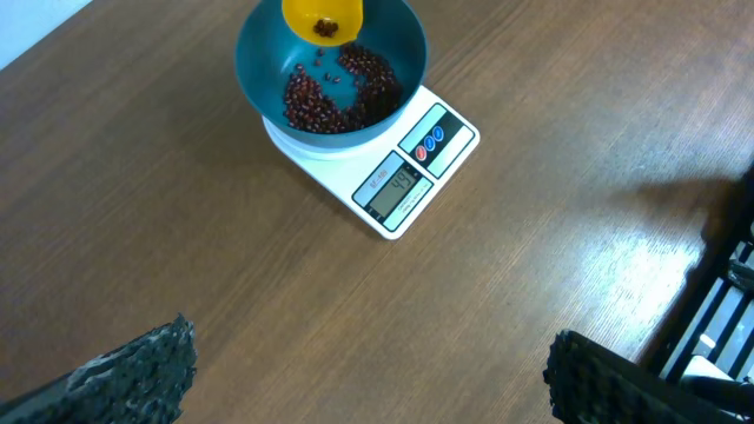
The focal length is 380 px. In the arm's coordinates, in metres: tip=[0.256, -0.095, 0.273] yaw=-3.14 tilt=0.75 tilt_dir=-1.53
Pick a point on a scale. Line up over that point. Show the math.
Scale: pixel (385, 176)
Where the gripper would land: (384, 332)
Gap right in the image ~ 0.000 m
Gap up in the image ~ 0.153 m
Image right, in the arm's axes = (cos(yaw), sin(yaw)) = (cos(-3.14), sin(-3.14)) = (-1.000, -0.002)
Image up, in the arm's axes = (-sin(yaw), cos(yaw)) = (0.002, -1.000)
Move = gap right * image right + gap up * image up = 0.000 * (-1.000, -0.002) + 0.153 * (0.002, -1.000) = (0.000, -0.153) m
New position = tip + move = (0.256, -0.095) + (0.000, -0.153) = (0.256, -0.248) m
Distance to move = sqrt(0.000**2 + (-0.153)**2) = 0.153 m
Already lined up (within 0.02 m)? 0.153 >= 0.02, so no
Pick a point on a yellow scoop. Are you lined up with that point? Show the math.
Yellow scoop: pixel (302, 19)
Where the gripper would land: (384, 332)
Gap right in the image ~ -0.069 m
Gap up in the image ~ 0.249 m
Image right, in the arm's axes = (cos(yaw), sin(yaw)) = (cos(-3.14), sin(-3.14)) = (-1.000, -0.002)
Image up, in the arm's axes = (-sin(yaw), cos(yaw)) = (0.002, -1.000)
Move = gap right * image right + gap up * image up = -0.069 * (-1.000, -0.002) + 0.249 * (0.002, -1.000) = (0.069, -0.249) m
New position = tip + move = (0.256, -0.095) + (0.069, -0.249) = (0.325, -0.344) m
Distance to move = sqrt(0.069**2 + (-0.249)**2) = 0.258 m
Lined up (within 0.02 m)? 0.258 >= 0.02, so no
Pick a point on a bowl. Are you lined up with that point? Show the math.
Bowl: pixel (271, 48)
Where the gripper would land: (384, 332)
Gap right in the image ~ -0.113 m
Gap up in the image ~ 0.266 m
Image right, in the arm's axes = (cos(yaw), sin(yaw)) = (cos(-3.14), sin(-3.14)) = (-1.000, -0.002)
Image up, in the arm's axes = (-sin(yaw), cos(yaw)) = (0.002, -1.000)
Move = gap right * image right + gap up * image up = -0.113 * (-1.000, -0.002) + 0.266 * (0.002, -1.000) = (0.114, -0.266) m
New position = tip + move = (0.256, -0.095) + (0.114, -0.266) = (0.370, -0.361) m
Distance to move = sqrt(0.114**2 + (-0.266)**2) = 0.289 m
Lined up (within 0.02 m)? 0.289 >= 0.02, so no
